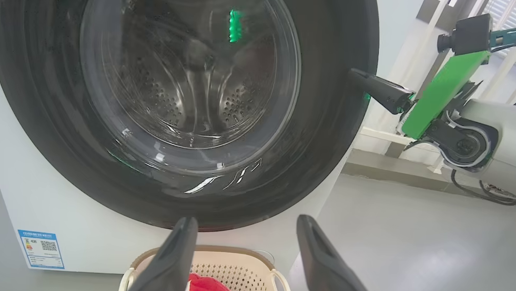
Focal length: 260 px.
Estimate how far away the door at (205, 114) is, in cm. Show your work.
Real size ≈ 47.5 cm
Opposite edges: (14, 114), (364, 114)
Apparent size = 364 − 14 = 350 px
Depth = focal length × real size ÷ apparent size = 260 × 47.5 ÷ 350 = 35.3 cm
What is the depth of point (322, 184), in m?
0.49
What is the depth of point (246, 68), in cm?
39.2
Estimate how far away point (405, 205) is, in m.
1.21
